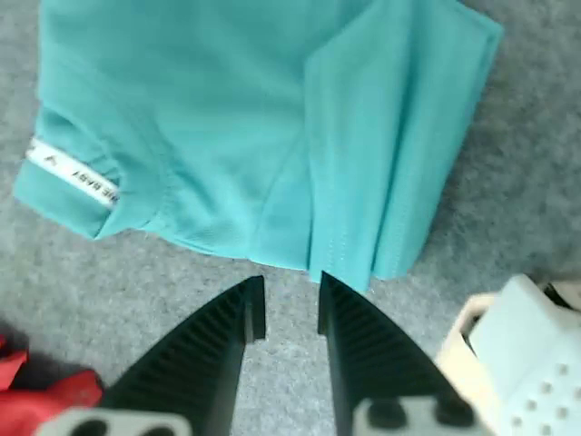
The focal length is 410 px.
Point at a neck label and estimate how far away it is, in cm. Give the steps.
Location: (73, 173)
Edge pixels: (30, 146), (117, 200)
Size in pixels = sqrt((117 - 30)**2 + (200 - 146)**2) = 102 px
True size ~ 4.4 cm
Distance from the camera = focal length * true size / size in pixels = 410 * 4.4 / 102 = 17.7 cm
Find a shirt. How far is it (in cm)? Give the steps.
Location: (227, 118)
Edge pixels: (38, 93), (457, 153)
Size in pixels = sqrt((457 - 38)**2 + (153 - 93)**2) = 423 px
True size ~ 18.6 cm
Distance from the camera = focal length * true size / size in pixels = 410 * 18.6 / 423 = 18.0 cm
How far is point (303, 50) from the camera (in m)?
0.177
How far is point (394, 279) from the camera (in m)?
0.214
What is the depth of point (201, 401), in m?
0.082
